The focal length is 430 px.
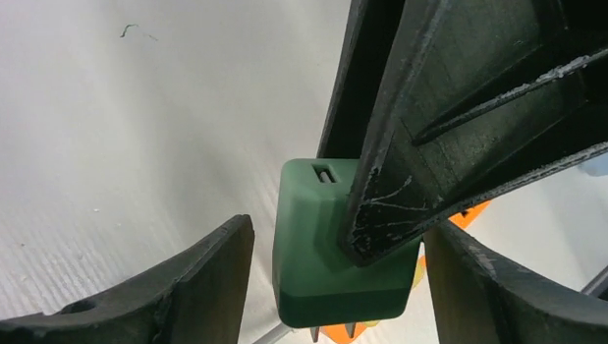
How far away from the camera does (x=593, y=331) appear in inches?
1.86

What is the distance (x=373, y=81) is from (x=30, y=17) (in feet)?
0.63

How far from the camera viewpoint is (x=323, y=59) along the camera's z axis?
0.887ft

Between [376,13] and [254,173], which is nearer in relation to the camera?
[376,13]

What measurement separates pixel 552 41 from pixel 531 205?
0.26 m

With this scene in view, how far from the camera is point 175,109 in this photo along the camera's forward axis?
0.24 m

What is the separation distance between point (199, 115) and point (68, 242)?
0.09 meters

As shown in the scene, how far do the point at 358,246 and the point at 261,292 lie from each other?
0.15 m

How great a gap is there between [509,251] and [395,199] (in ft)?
0.81

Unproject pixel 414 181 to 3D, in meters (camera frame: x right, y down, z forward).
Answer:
(0.027, 0.002, 0.103)

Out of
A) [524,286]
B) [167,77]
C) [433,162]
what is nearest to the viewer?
[524,286]

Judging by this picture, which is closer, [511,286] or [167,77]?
[511,286]

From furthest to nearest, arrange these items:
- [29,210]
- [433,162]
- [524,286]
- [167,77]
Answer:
[167,77] → [29,210] → [433,162] → [524,286]

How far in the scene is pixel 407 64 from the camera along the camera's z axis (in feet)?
0.29

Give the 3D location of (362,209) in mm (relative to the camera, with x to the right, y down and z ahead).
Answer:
(15, 9, 104)

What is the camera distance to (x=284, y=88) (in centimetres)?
26.1

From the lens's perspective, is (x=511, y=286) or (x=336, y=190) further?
(x=336, y=190)

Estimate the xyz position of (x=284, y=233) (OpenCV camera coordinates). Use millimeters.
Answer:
(-5, 17, 120)

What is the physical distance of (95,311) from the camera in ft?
0.25

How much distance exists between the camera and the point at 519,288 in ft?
0.26

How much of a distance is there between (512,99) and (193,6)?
0.20 metres

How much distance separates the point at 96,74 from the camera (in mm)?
231

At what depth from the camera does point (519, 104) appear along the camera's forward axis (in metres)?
0.10
